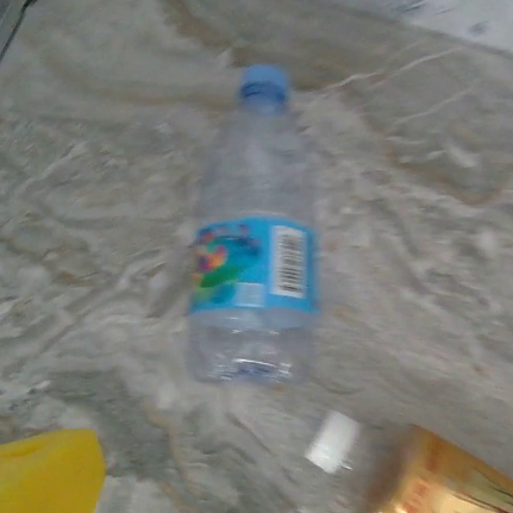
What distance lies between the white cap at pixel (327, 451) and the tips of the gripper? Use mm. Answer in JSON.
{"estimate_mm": 193}
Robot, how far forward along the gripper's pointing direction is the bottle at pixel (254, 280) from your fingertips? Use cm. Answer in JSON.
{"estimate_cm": 14.2}
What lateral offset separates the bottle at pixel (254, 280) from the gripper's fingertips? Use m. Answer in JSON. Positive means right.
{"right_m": -0.040}
